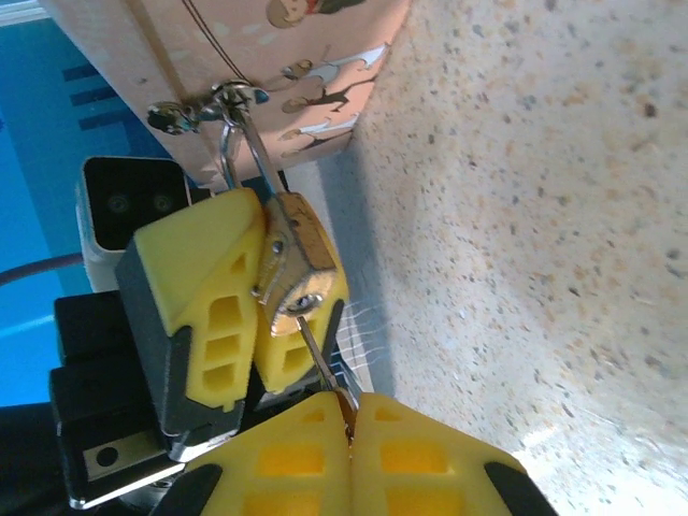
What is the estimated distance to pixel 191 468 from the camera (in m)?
0.063

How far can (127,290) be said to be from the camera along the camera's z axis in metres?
0.130

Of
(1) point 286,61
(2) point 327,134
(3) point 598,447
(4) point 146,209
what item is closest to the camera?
(3) point 598,447

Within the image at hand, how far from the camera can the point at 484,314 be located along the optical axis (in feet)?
0.445

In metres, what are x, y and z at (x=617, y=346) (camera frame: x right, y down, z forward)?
(0.054, 0.017, 0.082)

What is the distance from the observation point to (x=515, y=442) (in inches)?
5.59

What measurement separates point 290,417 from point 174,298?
47 millimetres

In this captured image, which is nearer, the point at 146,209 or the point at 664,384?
the point at 664,384

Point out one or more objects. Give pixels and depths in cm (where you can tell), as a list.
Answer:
- padlock (304, 253): 10.0 cm
- key (318, 359)

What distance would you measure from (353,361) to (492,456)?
49.6 cm

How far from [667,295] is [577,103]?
0.118 feet

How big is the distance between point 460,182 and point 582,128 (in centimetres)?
5.0

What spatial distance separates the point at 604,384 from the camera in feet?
0.294

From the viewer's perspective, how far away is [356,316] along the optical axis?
0.408 m

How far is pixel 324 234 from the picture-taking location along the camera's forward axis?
0.107m

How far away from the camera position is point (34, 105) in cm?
69.3

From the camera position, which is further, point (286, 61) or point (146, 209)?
point (146, 209)

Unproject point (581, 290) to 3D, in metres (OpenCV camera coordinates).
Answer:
(0.049, 0.006, 0.088)
